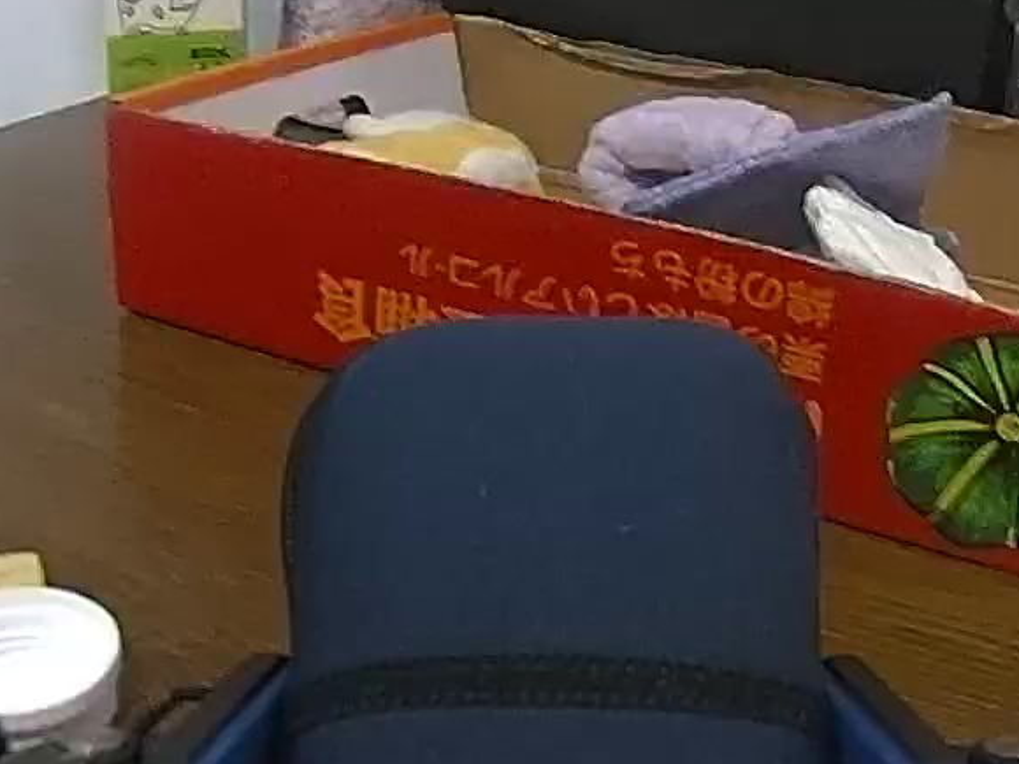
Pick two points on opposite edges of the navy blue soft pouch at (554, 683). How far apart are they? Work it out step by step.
True size ≈ 4.9 cm
Edge pixels: (290, 683), (826, 683)
Size in pixels = 826 − 290 = 536 px
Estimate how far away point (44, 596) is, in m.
0.251
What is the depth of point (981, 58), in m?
0.496
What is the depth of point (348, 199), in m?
0.366
